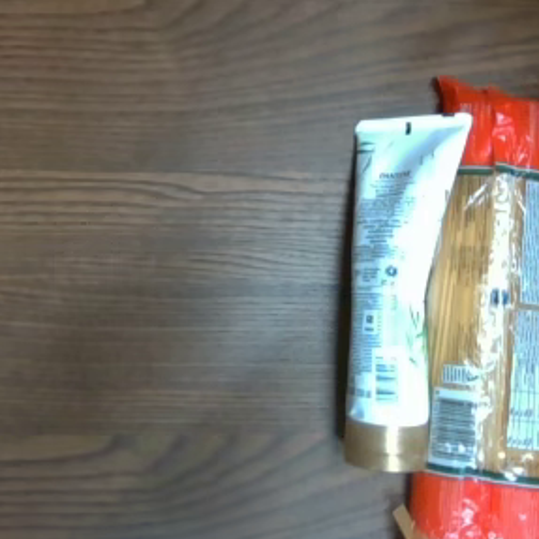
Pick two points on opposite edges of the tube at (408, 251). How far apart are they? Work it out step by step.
Physical span ≈ 20.9 cm
Endpoints: (400, 471), (413, 116)
Apparent span = √((413 − 400)² + (471 − 116)²) = 355 px
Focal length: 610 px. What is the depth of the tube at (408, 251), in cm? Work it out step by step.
Distance from the camera = focal length × physical span ÷ apparent span = 610 × 20.9 ÷ 355 = 35.9 cm
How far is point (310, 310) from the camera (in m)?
0.388
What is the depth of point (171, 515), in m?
0.367
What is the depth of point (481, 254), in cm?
36.5
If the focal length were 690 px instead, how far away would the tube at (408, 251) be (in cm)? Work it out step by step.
Distance from the camera = focal length × physical span ÷ apparent span = 690 × 20.9 ÷ 355 = 40.6 cm
